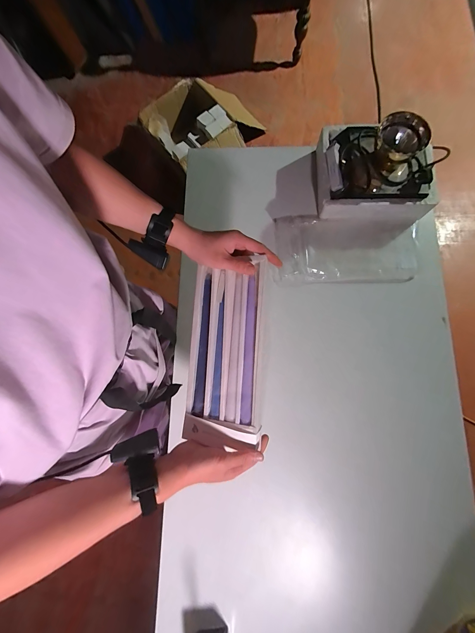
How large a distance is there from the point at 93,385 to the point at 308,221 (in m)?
0.646

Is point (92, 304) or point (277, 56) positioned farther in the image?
point (277, 56)

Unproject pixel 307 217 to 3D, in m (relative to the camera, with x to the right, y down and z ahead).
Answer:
(0.192, -0.274, 0.736)

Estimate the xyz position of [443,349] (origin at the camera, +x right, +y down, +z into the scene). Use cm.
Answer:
(54.7, 8.7, 70.6)

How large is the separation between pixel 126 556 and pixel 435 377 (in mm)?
1900

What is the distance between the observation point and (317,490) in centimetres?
74.5

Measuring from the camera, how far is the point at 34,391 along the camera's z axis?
0.910 ft

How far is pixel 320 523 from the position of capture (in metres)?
0.692

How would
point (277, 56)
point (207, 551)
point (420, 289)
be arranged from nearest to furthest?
1. point (207, 551)
2. point (420, 289)
3. point (277, 56)

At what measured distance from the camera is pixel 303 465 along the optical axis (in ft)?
2.572

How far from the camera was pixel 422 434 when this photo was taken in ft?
2.436

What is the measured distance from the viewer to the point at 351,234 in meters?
0.723

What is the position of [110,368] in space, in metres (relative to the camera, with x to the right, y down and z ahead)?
(-0.157, 0.064, 0.328)

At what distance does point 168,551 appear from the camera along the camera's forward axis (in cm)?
62.6

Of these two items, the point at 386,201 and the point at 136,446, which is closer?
the point at 136,446

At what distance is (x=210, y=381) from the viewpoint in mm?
471

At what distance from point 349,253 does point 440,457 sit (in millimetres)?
597

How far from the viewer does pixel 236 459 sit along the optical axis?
1.332 ft

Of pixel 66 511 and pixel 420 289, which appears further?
pixel 420 289

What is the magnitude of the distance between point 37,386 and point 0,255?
13.7 cm

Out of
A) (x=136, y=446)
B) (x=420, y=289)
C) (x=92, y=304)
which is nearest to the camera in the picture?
(x=92, y=304)

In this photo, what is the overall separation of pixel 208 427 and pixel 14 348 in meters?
0.298

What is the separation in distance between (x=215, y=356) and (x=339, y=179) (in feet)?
1.765
